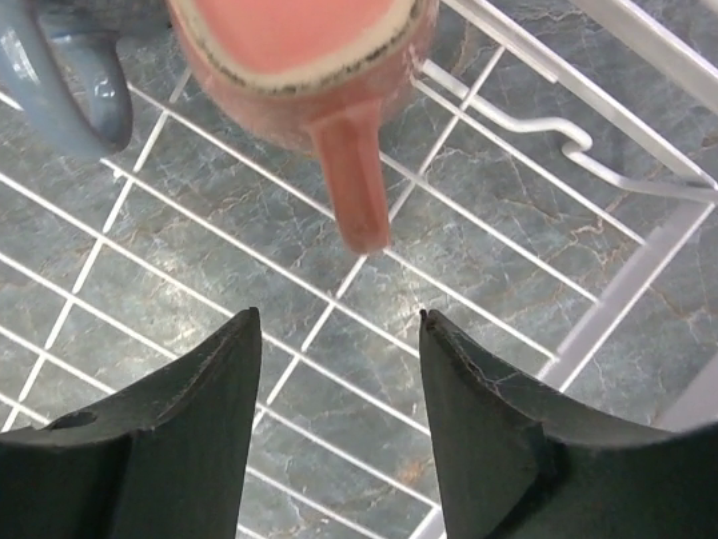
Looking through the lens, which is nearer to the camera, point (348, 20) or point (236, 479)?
point (348, 20)

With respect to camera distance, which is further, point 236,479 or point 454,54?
point 454,54

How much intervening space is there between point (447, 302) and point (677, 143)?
0.12 meters

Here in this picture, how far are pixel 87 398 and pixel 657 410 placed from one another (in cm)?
28.2

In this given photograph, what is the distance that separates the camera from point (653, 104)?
22.2cm

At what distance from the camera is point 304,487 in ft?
0.88

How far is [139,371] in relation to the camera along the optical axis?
0.814ft

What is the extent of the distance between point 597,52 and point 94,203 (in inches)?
8.82

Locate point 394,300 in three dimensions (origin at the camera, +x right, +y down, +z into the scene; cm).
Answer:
(1.6, 1.4, 24.2)

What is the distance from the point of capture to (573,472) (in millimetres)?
54

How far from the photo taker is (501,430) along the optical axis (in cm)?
7.5

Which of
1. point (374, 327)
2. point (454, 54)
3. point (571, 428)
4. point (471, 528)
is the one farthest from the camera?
point (374, 327)

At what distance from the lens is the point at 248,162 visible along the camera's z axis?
8.80 inches

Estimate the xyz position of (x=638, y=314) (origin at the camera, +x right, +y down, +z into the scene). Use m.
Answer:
(0.131, 0.021, 0.247)

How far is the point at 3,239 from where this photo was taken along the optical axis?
0.23 metres

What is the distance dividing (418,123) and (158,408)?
17.3cm

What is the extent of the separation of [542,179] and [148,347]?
0.20 m

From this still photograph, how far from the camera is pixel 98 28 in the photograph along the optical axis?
0.13 meters

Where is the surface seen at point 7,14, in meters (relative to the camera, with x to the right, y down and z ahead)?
(-0.071, -0.051, 0.102)

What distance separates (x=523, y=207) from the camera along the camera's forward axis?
0.23 m

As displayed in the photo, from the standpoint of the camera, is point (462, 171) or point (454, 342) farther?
point (462, 171)

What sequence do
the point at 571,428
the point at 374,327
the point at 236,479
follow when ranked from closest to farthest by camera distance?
the point at 571,428
the point at 236,479
the point at 374,327

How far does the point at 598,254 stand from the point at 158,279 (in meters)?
0.20
